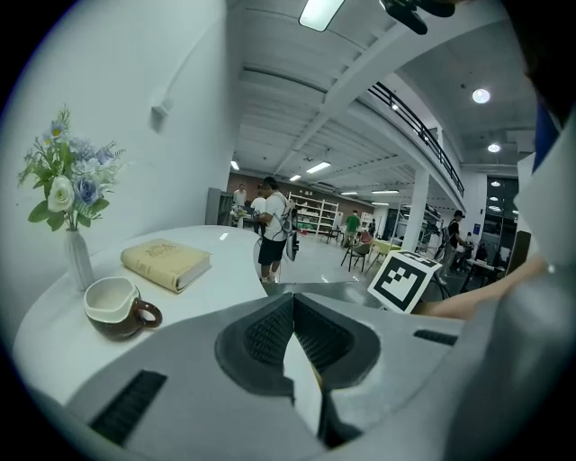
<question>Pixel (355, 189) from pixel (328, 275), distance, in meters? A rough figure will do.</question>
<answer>3.6 m</answer>
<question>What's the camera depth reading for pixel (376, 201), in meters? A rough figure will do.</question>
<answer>4.5 m</answer>
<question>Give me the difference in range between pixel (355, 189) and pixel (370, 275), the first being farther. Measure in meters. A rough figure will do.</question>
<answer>1.9 m</answer>
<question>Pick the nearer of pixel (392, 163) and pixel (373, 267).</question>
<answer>pixel (392, 163)</answer>
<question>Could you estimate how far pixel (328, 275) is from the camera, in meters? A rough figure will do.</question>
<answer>2.5 m</answer>
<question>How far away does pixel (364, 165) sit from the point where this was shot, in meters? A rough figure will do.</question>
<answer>3.3 m</answer>
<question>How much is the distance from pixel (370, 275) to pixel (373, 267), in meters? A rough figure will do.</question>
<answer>0.6 m</answer>
